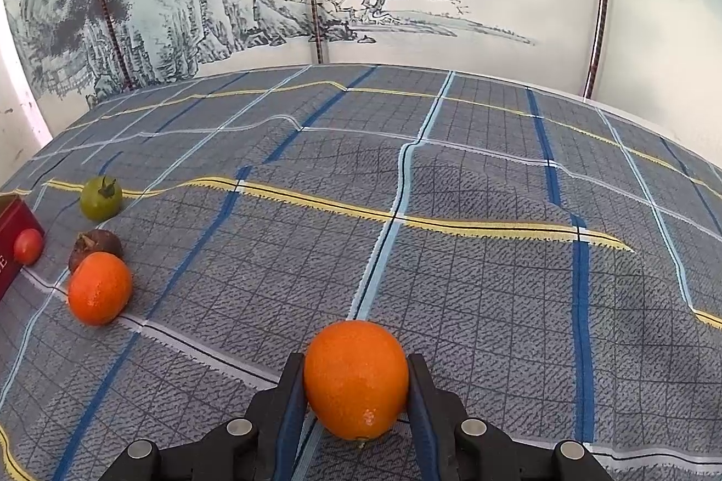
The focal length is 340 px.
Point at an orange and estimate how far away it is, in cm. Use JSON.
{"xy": [355, 378], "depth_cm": 9.7}
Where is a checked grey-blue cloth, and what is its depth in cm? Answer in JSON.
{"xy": [490, 287], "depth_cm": 15.4}
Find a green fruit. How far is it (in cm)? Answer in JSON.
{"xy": [101, 198], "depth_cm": 20.0}
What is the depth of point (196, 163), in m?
0.258
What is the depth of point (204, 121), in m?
0.323
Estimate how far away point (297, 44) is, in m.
0.525
